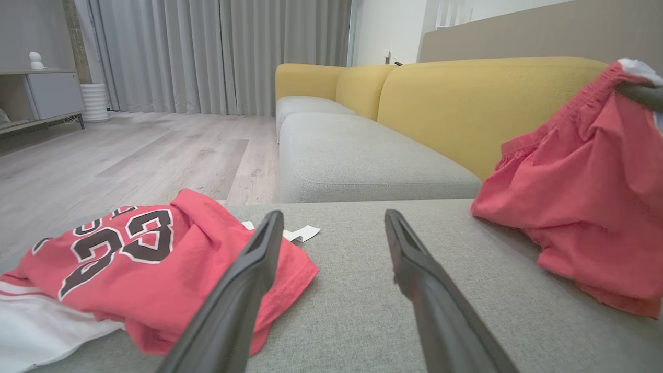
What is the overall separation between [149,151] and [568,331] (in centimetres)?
218.6

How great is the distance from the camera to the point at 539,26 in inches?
36.97

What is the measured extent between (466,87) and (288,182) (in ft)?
2.306

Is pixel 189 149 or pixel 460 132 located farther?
pixel 189 149

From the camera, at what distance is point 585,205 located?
0.229m

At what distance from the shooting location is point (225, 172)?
1.518 meters

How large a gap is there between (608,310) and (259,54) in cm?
367.0

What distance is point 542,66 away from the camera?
0.663m

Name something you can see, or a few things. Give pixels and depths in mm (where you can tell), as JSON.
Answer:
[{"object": "yellow backrest", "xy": [468, 103], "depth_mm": 870}, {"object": "jersey", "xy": [155, 259]}]

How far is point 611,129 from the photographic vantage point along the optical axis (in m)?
0.208

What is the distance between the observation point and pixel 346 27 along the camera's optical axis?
10.877 feet

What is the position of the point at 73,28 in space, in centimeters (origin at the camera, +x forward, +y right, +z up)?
(224.5, -235.2, 145.1)

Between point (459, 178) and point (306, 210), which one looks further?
point (459, 178)

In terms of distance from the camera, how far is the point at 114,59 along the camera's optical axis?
2.917 meters

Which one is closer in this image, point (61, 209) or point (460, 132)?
point (460, 132)

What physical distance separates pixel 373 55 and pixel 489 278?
8.756 ft

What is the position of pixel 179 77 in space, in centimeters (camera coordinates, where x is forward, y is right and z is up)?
(313.2, -185.3, 133.2)

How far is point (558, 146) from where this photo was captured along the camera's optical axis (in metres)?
0.265
